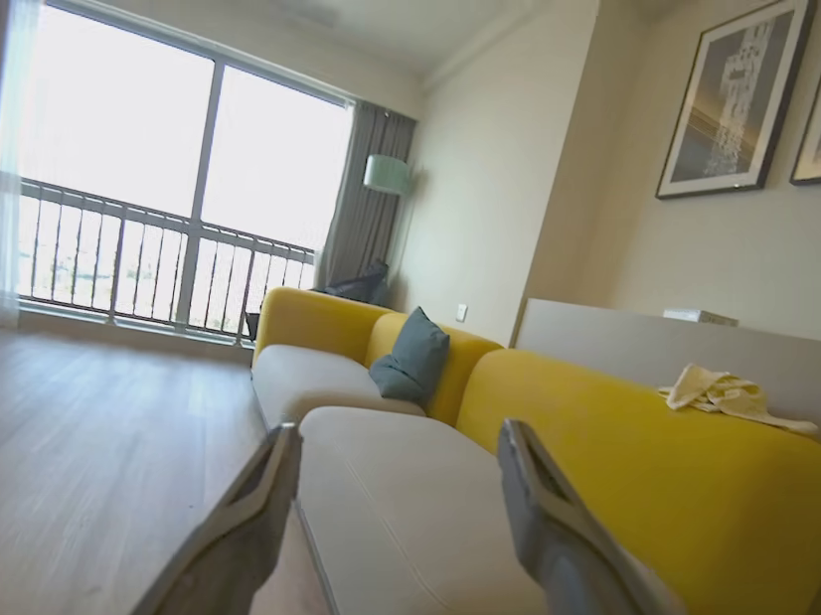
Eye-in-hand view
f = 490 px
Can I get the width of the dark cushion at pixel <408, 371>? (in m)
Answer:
0.32
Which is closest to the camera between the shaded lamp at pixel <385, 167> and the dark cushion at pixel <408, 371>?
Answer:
dark cushion
